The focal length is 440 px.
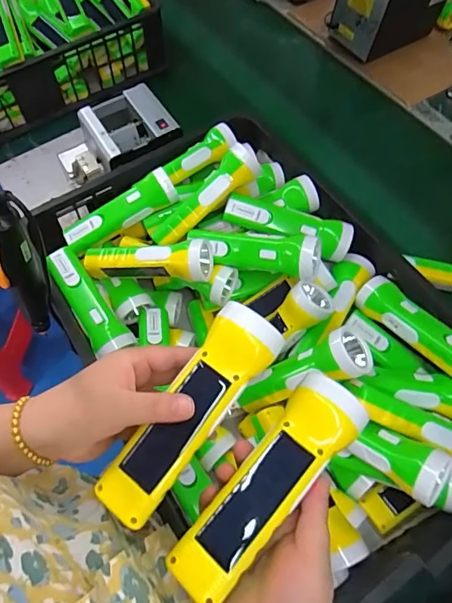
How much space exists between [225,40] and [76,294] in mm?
920

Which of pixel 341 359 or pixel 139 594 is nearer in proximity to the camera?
pixel 139 594

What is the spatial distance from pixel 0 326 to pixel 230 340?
146.9 cm

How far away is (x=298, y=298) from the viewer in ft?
1.835

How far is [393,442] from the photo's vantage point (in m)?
0.492

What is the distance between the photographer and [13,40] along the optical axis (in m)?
0.748

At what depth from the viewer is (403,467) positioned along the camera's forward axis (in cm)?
47.4

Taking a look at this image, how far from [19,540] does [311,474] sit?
190 mm

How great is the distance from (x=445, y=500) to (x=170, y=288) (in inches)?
16.45

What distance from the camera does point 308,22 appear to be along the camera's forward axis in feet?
3.412

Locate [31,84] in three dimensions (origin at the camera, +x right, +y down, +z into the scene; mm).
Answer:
(-405, -451, 859)

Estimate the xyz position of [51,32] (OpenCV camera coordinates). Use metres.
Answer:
(-0.348, -0.537, 0.825)

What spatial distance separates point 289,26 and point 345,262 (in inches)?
30.56

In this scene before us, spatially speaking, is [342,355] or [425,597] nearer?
[342,355]

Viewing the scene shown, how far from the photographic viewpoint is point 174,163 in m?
0.660

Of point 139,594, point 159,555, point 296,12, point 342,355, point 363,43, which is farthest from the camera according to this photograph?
point 296,12

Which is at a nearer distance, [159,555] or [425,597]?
[159,555]

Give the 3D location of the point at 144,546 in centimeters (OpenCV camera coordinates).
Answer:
(-6.2, 18.0, 33.1)

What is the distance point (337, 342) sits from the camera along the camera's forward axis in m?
0.500

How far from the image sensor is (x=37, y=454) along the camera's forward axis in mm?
315

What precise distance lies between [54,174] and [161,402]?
27.16 inches

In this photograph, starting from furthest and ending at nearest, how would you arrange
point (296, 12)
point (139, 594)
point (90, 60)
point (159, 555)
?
1. point (296, 12)
2. point (90, 60)
3. point (159, 555)
4. point (139, 594)

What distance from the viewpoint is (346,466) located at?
0.535m
